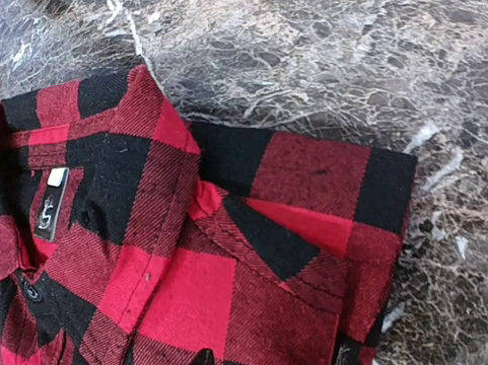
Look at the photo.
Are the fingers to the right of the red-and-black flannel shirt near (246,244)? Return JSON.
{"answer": true}
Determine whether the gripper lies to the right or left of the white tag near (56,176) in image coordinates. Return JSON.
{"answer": "right"}
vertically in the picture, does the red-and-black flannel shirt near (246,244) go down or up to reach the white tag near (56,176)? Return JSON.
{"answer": "up"}
